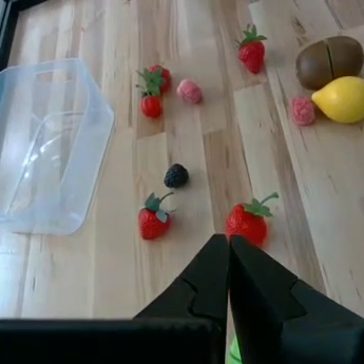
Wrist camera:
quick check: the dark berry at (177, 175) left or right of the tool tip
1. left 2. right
1
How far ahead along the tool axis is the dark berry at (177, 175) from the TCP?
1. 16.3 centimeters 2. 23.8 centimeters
2
